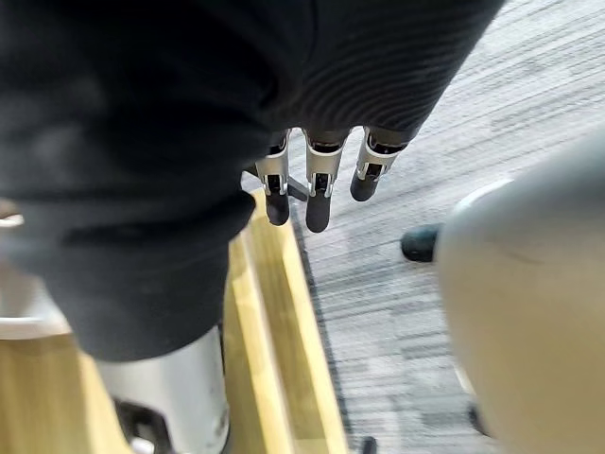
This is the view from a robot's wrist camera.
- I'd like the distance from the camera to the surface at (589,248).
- It's about 10.9 cm away.
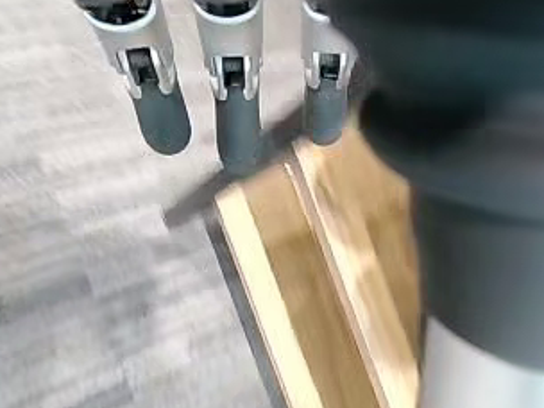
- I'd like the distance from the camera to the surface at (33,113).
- It's about 54.6 cm away.
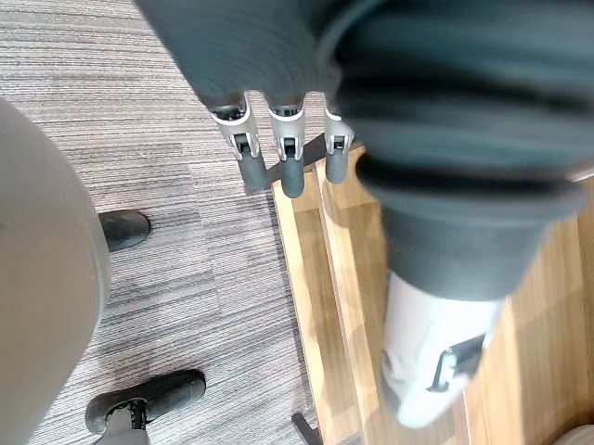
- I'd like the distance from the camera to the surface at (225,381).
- It's about 54.6 cm away.
